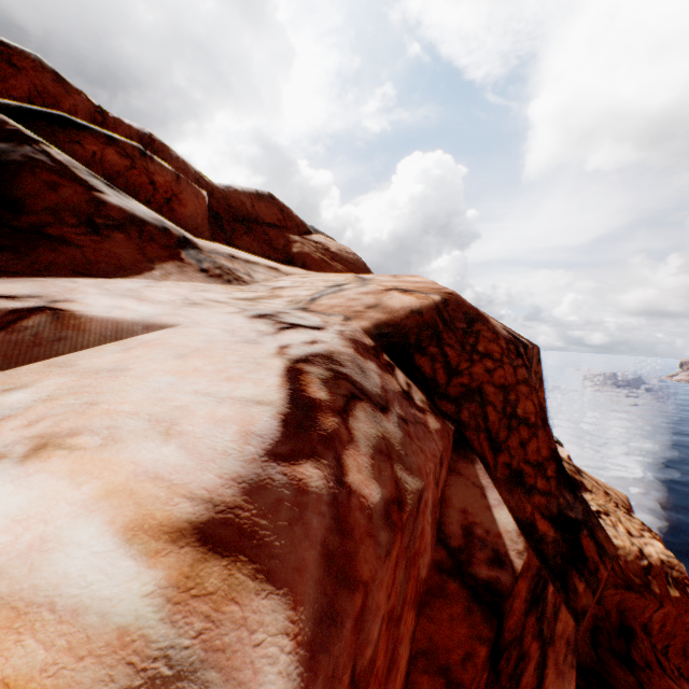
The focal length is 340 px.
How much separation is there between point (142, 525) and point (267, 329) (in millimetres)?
3439

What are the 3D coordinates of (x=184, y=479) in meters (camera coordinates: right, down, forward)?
(-0.88, 0.75, 1.90)

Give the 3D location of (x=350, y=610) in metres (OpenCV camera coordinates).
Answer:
(0.03, 1.21, 1.57)

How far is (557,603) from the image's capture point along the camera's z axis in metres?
3.97

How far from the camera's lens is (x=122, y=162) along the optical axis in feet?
35.6

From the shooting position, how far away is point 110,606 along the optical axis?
1.28 meters

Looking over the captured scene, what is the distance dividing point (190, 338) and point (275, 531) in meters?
3.06

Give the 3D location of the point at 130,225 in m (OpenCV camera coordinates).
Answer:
(-4.85, -2.70, 7.82)

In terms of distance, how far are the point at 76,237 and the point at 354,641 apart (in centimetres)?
840

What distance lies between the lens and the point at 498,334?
7031mm

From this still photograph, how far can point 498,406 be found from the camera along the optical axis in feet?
18.9

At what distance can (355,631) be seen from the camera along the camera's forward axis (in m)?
1.61

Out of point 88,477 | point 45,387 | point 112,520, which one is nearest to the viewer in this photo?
point 112,520

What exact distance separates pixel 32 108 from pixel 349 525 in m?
13.9

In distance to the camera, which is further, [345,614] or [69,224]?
[69,224]

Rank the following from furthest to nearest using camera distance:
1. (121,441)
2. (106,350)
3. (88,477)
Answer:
(106,350)
(121,441)
(88,477)

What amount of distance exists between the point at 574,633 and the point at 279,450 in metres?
4.69

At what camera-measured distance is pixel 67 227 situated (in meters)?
7.03

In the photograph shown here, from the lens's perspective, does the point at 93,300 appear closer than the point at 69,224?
Yes

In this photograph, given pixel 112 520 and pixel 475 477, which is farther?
pixel 475 477

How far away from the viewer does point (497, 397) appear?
5.84 m

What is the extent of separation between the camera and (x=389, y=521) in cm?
225

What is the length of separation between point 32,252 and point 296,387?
245 inches
